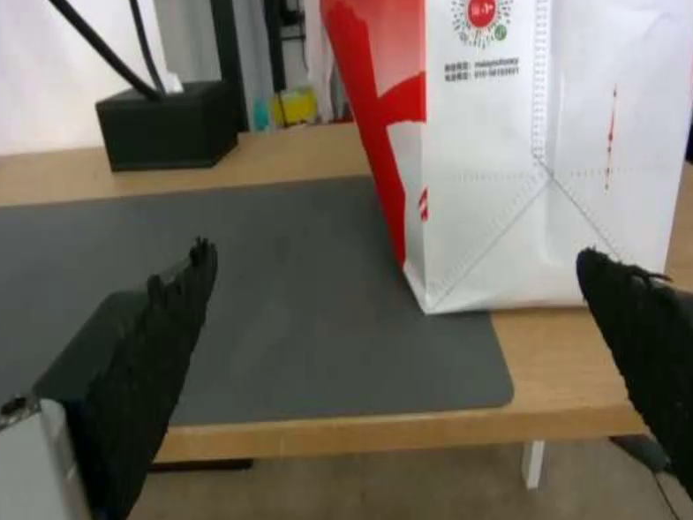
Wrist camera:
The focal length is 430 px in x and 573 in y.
Would you say the round logo near <482, 7> sits under 22 cm away from the camera?
No
What's the depth to the spot at <636, 495> in centimetres? Leave out the unit.
114.4
Quick sanity check: the spot at <227, 410> more than 20 cm out from the camera?
Yes
